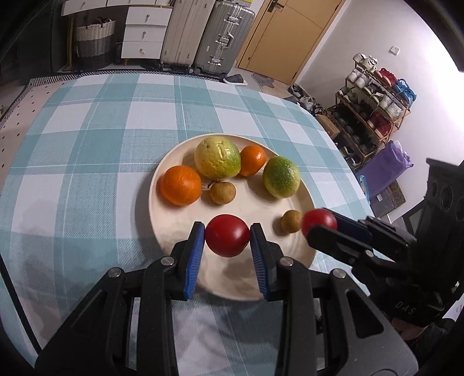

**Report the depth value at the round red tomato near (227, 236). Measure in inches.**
4.8 inches

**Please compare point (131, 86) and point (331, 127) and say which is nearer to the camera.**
Point (131, 86)

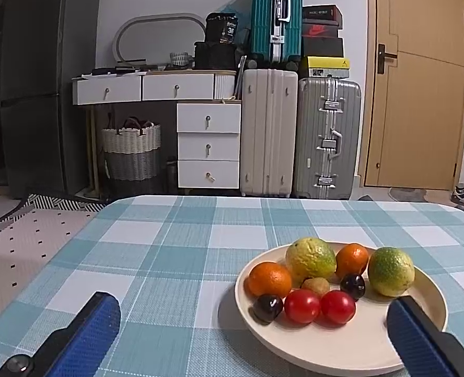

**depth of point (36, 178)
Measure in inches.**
76.4 inches

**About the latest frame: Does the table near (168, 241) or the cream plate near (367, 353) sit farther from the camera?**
The table

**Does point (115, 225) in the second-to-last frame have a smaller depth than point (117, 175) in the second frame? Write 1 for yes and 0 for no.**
1

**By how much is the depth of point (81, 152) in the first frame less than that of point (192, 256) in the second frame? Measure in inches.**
9.4 inches

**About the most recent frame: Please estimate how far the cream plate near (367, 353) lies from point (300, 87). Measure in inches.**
70.5 inches

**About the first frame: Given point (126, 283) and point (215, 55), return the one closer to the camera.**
Point (126, 283)

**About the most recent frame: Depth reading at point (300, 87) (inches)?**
72.3 inches

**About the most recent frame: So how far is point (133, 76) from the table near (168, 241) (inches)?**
63.0 inches

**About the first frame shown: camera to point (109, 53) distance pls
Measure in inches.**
42.7 inches

